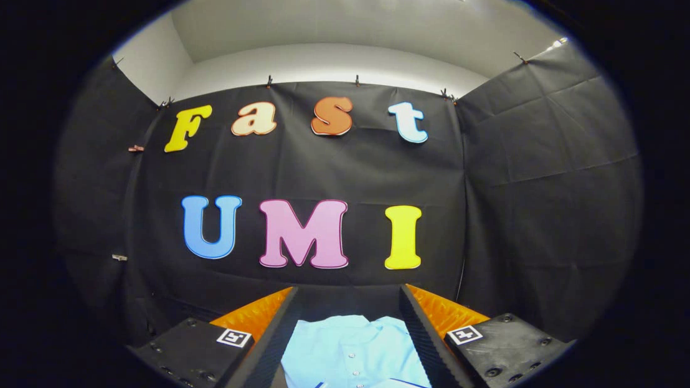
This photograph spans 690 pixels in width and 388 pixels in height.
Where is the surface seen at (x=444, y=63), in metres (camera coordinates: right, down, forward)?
(1.152, -1.795, 1.693)

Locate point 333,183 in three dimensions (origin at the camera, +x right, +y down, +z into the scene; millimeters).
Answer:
(-47, -50, 831)

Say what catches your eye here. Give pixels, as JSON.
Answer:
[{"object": "square black-and-white marker", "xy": [234, 337]}]

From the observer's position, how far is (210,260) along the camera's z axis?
0.692 metres

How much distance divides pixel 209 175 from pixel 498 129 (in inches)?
52.07

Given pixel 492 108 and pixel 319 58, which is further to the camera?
pixel 319 58

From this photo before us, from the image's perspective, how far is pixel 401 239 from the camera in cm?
78.7

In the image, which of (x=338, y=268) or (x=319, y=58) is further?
(x=319, y=58)

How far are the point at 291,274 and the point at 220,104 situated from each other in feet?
3.599

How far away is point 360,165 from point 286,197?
344 mm

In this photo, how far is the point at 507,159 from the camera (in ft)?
2.071

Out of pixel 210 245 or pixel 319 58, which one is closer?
pixel 210 245

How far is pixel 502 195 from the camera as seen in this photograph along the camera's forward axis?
0.649m

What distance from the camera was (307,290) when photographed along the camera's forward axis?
0.700 metres

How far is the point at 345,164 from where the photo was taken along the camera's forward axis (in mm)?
857

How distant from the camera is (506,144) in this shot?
631 mm

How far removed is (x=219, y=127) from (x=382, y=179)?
0.869m

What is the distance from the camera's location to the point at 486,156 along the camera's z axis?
0.745 m
